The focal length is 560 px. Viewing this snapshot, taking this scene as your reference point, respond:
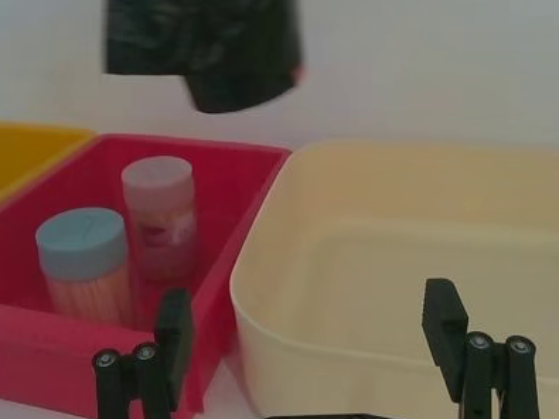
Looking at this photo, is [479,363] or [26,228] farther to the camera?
[26,228]

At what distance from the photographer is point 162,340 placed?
15.5cm

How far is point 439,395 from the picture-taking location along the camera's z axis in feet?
0.787

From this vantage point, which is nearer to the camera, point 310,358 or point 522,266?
point 310,358

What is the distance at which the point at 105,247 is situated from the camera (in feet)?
1.035

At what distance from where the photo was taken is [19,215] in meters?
0.393

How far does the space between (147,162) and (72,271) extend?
12.0cm

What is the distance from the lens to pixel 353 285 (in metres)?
0.416

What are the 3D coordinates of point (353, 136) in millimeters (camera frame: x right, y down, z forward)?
(70, -69, 528)

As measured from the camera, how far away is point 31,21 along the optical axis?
54.3 cm

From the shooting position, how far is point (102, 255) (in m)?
0.316

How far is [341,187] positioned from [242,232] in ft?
0.495

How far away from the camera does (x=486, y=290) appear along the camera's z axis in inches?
16.09

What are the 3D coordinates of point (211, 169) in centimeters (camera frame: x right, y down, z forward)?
(-5.8, -3.5, 47.7)

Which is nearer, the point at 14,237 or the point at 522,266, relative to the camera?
the point at 14,237

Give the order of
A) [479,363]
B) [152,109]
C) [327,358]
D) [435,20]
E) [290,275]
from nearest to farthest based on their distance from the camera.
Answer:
[479,363], [327,358], [290,275], [435,20], [152,109]

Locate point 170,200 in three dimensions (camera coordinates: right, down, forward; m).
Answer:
(-0.075, -0.007, 0.384)

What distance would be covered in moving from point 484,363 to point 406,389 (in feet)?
0.349

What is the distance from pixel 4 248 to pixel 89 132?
150 millimetres

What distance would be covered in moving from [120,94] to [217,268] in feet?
1.030

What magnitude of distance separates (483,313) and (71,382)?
265 millimetres

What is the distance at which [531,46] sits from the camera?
0.460 metres

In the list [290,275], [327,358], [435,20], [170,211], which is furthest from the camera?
[435,20]
